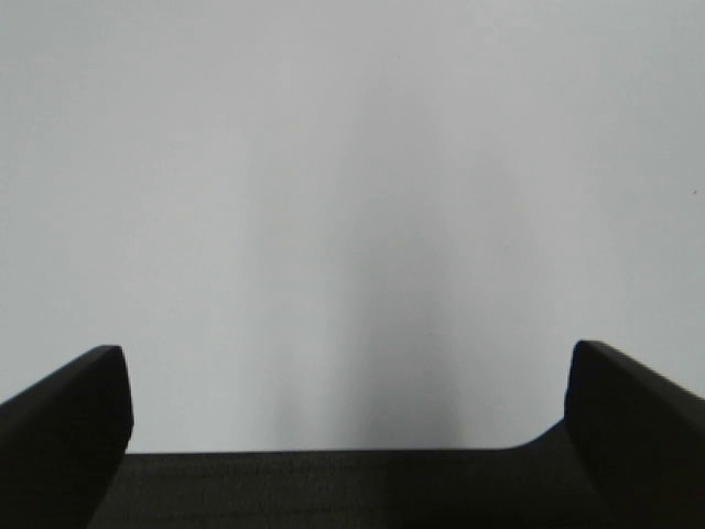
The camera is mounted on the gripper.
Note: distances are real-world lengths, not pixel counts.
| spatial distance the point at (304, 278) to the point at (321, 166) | 6.5 centimeters |
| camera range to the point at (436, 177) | 30.6 centimeters |
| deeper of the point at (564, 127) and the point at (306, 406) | The point at (564, 127) |
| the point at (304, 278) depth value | 28.8 centimeters |
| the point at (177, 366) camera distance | 27.3 centimeters |
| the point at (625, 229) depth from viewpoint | 29.7 centimeters |
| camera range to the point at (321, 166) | 30.7 centimeters |
